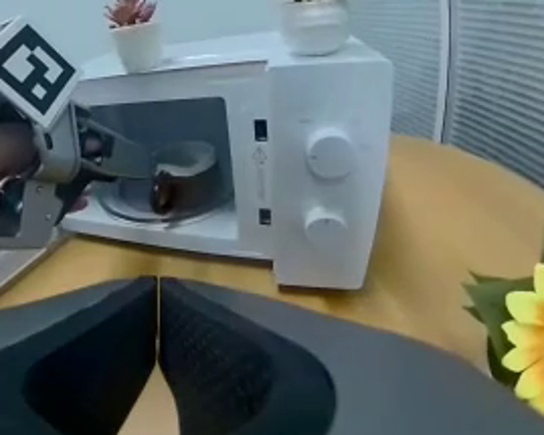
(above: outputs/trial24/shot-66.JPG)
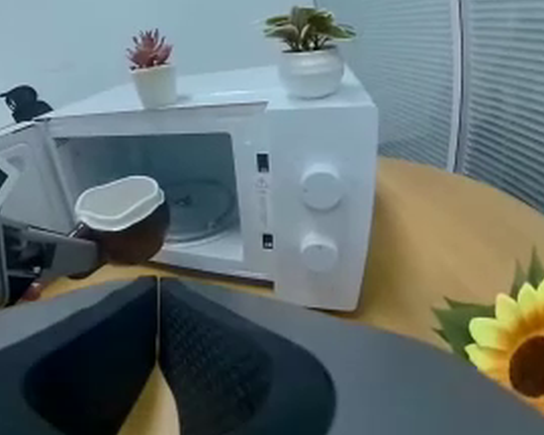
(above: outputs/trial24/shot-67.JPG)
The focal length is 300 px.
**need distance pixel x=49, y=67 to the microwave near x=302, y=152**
221.3 centimetres

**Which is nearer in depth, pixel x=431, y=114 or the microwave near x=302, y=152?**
the microwave near x=302, y=152

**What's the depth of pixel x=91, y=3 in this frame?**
142.3 centimetres

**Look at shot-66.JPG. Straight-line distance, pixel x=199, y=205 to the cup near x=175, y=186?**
4.5 centimetres

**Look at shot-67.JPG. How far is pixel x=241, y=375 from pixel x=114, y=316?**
3.9 centimetres

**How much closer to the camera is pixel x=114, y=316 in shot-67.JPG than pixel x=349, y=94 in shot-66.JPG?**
14.5 centimetres

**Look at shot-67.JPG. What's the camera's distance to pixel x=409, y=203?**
55.7 centimetres

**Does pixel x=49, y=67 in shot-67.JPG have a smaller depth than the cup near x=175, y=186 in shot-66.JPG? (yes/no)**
no

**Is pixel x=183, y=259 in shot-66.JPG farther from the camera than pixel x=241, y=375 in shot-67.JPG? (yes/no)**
yes

